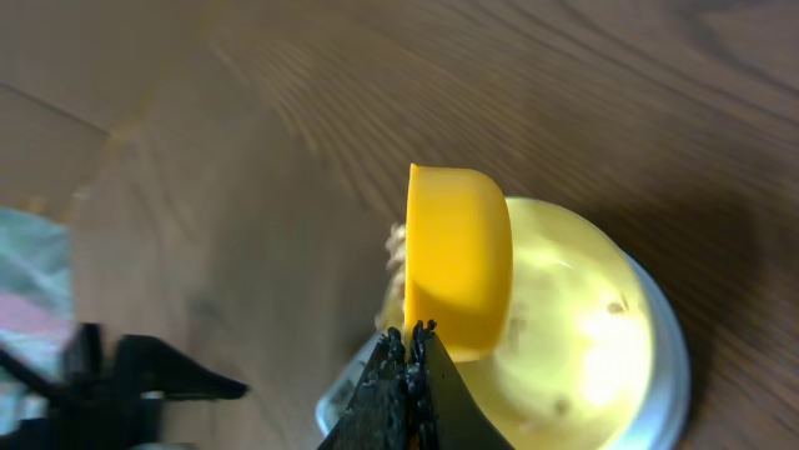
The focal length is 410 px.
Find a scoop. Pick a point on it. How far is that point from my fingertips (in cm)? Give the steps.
Where the fingertips would meet: at (394, 372), depth ≈ 9.5 cm
Scoop: at (458, 245), depth ≈ 10.7 cm
Forward = object depth - fingertip depth = 10.7 - 9.5 = 1.2 cm
Right of the fingertips ≈ 1.7 cm
Down from the fingertips ≈ -2.9 cm
Straight-line distance = sqrt(forward^2 + right^2 + down^2) = sqrt(1.2^2 + 1.7^2 + (-2.9)^2) = 3.6 cm
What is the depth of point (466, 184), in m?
0.118
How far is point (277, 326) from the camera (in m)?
0.372
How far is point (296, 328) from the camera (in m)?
0.359
